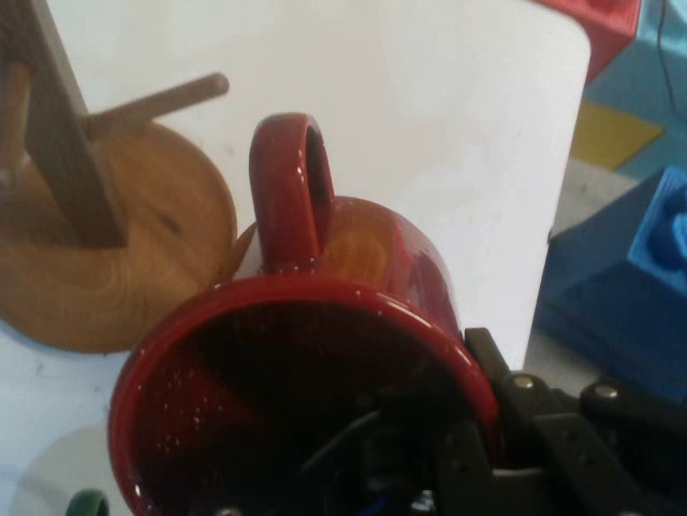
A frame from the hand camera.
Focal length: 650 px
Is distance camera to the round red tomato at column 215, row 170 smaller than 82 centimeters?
The camera can't see the round red tomato from here.
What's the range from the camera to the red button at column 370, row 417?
I don't see a red button.
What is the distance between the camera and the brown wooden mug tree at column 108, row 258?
37.8 centimeters
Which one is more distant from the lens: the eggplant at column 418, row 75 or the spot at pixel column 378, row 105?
There isn't an eggplant in this view.
